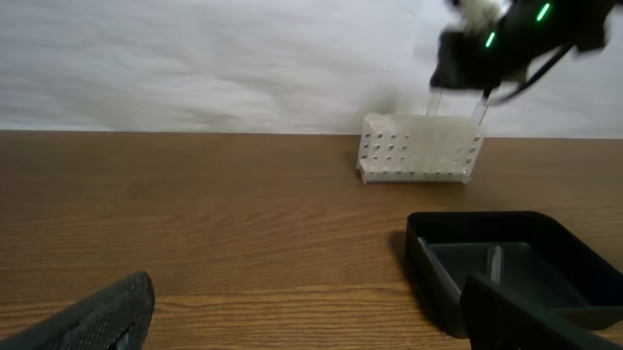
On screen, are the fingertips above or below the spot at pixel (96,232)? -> below
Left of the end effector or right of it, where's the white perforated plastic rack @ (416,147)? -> right
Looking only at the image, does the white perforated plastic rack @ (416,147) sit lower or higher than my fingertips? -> higher
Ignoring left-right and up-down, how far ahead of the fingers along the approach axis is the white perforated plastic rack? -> 14.9 inches
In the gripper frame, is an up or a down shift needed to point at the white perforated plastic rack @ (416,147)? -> down
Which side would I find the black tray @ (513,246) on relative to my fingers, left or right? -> right
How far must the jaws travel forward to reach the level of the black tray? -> 9.4 inches
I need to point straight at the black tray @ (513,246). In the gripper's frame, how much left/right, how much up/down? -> right: 9.7 inches, then down: 6.7 inches
